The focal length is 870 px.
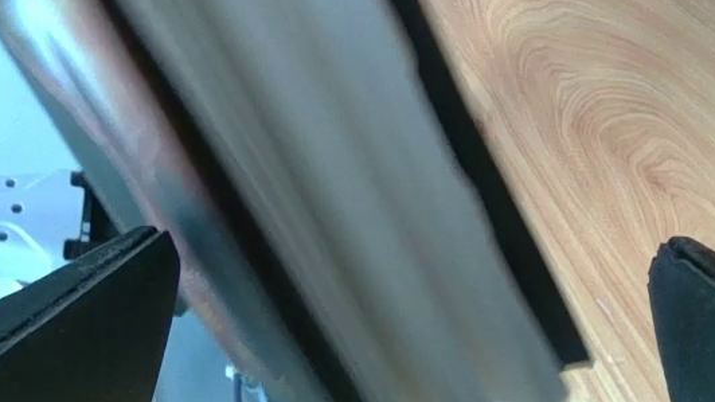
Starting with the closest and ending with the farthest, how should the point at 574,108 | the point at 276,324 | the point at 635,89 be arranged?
the point at 276,324, the point at 635,89, the point at 574,108

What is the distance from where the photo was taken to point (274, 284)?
142mm

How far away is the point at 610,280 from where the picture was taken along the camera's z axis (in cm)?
34.4

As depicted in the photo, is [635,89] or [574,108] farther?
[574,108]

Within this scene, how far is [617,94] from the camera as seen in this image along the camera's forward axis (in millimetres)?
355

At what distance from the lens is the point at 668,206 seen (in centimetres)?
32.1

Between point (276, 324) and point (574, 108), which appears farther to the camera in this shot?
point (574, 108)

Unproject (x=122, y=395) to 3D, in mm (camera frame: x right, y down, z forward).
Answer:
(-34, 29, 132)

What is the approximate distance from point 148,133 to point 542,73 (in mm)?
298

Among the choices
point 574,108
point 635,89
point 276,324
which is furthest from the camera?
point 574,108

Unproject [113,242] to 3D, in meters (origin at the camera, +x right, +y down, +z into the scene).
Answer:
(-0.039, 0.007, 0.144)

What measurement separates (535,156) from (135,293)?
28.9 centimetres

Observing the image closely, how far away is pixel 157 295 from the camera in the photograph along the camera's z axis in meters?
0.148

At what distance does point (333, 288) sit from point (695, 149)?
21.7 centimetres

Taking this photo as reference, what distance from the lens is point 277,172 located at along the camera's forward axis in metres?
0.134

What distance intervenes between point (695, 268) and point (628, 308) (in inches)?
8.60

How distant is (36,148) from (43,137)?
0.013 m

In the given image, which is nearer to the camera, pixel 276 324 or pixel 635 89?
pixel 276 324

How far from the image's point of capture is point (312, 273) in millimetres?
140

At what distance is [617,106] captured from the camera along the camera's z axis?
1.161 ft

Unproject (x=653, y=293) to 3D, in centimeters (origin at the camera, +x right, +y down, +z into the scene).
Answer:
(5.1, 1.6, 14.6)

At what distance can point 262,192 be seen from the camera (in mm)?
135
